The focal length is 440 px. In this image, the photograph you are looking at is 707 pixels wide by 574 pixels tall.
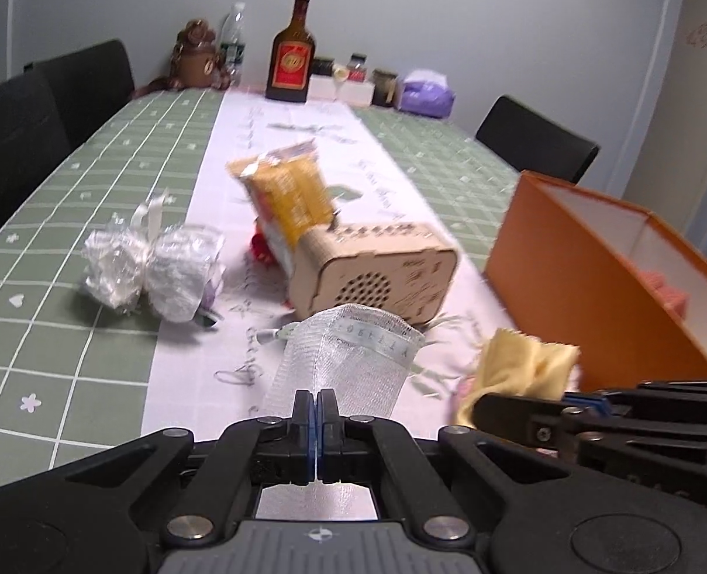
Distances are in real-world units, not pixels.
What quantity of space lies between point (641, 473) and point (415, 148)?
776 millimetres

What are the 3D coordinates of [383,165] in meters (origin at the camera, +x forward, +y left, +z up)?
(0.672, -0.049, 0.192)

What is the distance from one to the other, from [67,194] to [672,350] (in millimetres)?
567

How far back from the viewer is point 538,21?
41.79 inches

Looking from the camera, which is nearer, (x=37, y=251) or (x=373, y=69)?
(x=37, y=251)

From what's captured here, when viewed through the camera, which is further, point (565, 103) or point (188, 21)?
point (565, 103)

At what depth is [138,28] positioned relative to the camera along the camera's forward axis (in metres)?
0.869

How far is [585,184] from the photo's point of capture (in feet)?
4.741

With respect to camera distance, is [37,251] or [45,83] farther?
[45,83]

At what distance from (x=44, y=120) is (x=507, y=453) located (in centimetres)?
62.8

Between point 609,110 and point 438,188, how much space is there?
1.133 meters

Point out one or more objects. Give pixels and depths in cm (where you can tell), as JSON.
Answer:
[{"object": "white mesh pouch", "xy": [347, 368]}, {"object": "yellow snack bag", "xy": [289, 193], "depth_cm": 31.3}]

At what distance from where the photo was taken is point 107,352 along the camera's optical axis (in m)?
0.251

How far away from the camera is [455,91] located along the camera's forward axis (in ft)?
3.809

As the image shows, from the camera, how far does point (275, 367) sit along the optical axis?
0.917 feet

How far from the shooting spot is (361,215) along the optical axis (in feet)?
1.624

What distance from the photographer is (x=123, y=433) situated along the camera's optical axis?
208 mm

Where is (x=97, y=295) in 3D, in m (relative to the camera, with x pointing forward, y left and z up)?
(0.260, 0.172, -0.005)
